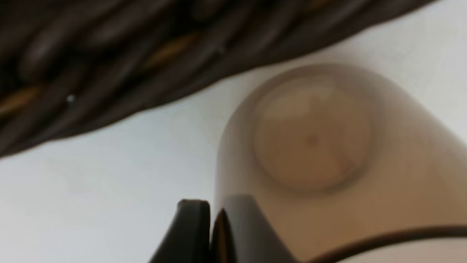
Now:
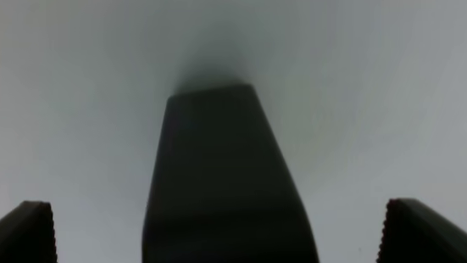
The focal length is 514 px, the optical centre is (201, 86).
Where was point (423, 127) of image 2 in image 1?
out of view
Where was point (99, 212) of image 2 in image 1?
out of view
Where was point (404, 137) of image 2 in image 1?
out of view
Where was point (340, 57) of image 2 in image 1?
out of view
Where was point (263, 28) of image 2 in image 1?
out of view
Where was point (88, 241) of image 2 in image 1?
out of view
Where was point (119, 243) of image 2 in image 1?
out of view
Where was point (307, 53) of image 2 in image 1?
out of view
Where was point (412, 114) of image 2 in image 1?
out of view
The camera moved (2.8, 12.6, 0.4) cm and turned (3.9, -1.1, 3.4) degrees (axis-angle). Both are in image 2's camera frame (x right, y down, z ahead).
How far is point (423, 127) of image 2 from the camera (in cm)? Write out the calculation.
Match in image 1: out of view, so can't triangulate
Estimated depth ≈ 19.5 cm
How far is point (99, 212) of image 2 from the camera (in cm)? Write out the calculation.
Match in image 1: out of view, so can't triangulate
Estimated depth ≈ 20.1 cm
